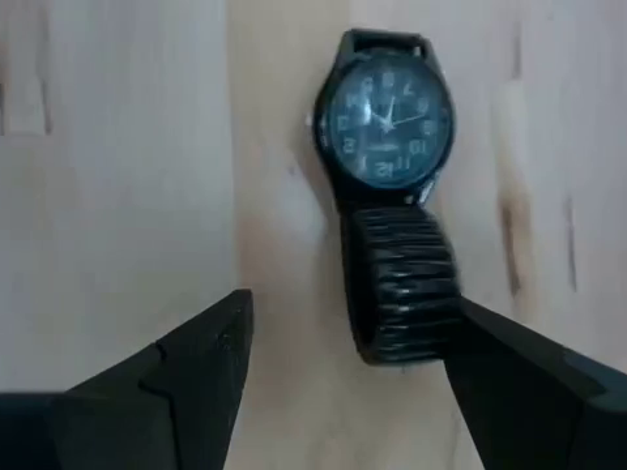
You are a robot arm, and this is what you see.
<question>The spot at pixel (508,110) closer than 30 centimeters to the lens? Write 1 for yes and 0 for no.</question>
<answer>1</answer>
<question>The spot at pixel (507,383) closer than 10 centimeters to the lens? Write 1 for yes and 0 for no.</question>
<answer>1</answer>
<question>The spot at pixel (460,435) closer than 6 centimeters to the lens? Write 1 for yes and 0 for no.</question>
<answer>0</answer>
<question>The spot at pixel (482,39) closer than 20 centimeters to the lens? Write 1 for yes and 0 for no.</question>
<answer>1</answer>
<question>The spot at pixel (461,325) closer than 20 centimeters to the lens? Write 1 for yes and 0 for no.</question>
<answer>1</answer>
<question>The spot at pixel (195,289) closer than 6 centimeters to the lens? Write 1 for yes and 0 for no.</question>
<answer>0</answer>
